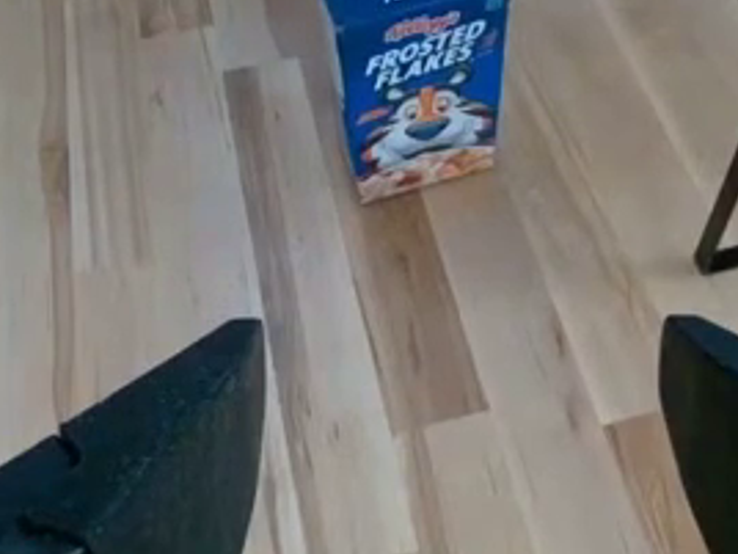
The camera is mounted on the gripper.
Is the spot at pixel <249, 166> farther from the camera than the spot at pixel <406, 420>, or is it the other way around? The spot at pixel <249, 166>
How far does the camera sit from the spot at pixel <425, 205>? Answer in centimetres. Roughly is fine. 45 cm
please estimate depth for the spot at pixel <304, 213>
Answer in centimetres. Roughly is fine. 45 cm
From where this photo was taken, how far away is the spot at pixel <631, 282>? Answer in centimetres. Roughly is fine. 42 cm
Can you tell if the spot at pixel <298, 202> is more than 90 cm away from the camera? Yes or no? No
